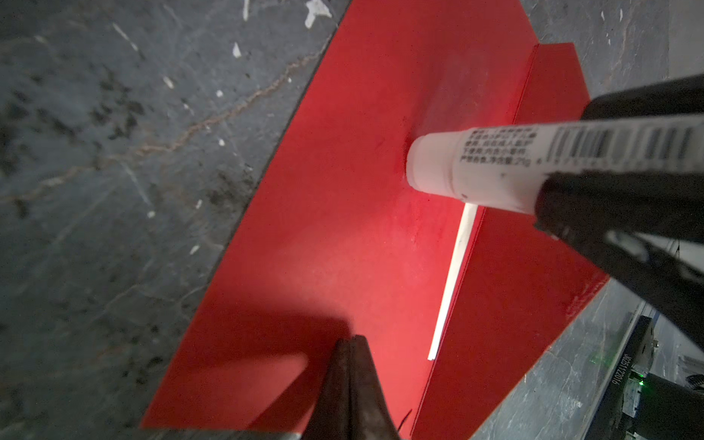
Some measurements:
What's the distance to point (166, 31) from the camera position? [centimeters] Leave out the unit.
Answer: 6.3
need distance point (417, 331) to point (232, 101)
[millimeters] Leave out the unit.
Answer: 113
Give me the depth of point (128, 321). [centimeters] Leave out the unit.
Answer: 6.5
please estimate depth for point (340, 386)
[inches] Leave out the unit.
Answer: 3.0
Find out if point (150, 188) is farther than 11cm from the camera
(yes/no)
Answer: No.
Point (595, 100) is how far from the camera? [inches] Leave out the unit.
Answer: 2.7
